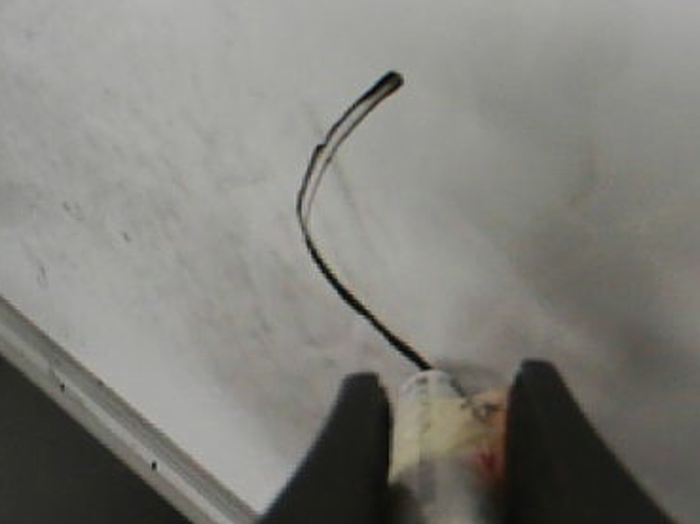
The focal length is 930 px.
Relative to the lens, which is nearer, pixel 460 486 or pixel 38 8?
pixel 460 486

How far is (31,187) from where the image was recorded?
11.39 inches

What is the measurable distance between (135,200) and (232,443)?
0.075 metres

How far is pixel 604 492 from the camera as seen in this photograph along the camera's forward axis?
0.272ft

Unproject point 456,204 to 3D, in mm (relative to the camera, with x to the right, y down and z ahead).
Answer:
(22, -12, 190)

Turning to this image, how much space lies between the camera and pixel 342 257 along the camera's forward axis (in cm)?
21.8

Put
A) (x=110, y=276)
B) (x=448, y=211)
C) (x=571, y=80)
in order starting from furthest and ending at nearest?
(x=110, y=276), (x=448, y=211), (x=571, y=80)

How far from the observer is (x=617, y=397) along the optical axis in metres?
0.185

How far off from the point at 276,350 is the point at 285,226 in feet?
0.125

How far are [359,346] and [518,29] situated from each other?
92 millimetres

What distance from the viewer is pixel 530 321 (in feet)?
0.626

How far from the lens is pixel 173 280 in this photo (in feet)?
0.863

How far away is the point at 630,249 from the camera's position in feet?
0.555

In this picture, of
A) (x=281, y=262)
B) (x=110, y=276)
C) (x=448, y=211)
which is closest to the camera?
(x=448, y=211)

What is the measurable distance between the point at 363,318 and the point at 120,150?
0.083 meters

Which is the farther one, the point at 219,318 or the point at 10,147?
the point at 10,147

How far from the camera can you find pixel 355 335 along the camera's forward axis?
22.6cm

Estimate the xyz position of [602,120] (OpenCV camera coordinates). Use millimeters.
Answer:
(45, -25, 162)

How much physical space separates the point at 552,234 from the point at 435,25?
0.047 metres

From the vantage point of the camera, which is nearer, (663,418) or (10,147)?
(663,418)

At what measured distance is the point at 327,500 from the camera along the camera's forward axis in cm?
8.5

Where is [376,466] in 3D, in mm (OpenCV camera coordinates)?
(3, 20, 92)
